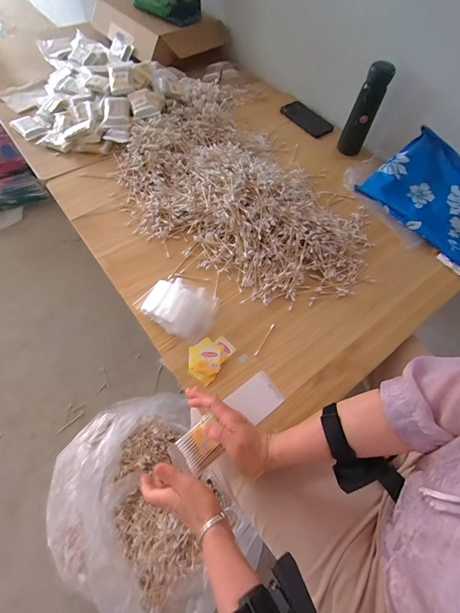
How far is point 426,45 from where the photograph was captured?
386 mm

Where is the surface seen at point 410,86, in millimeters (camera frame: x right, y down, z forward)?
(301, -367, 475)

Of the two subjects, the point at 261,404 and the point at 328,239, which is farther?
the point at 328,239

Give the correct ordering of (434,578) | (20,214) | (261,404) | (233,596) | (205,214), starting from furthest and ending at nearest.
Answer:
(20,214) → (205,214) → (261,404) → (233,596) → (434,578)

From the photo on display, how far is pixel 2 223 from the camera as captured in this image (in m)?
1.15

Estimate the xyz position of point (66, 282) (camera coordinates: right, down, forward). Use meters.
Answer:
(-0.628, -0.093, 1.097)

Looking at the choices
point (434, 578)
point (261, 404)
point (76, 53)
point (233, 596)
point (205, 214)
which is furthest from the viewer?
point (76, 53)

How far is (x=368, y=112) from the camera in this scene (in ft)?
1.83

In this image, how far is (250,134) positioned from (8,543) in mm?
1250

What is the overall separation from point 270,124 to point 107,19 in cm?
65.6

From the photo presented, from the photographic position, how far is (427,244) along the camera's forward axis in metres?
0.55

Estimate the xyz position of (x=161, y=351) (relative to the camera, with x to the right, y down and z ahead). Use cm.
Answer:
(-12.0, 7.8, 49.9)

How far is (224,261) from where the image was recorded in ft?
1.86

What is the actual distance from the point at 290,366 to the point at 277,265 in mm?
194

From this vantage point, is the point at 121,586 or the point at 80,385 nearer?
the point at 121,586

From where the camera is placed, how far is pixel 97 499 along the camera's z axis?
24.50 inches

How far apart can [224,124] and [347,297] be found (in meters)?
0.51

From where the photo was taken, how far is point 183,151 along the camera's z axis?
0.65 m

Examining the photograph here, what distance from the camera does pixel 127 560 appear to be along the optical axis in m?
0.63

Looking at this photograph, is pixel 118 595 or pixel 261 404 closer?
pixel 261 404

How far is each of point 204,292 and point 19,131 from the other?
0.63m

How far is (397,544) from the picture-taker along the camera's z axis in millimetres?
258

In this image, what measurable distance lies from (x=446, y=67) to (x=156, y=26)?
83.1 cm
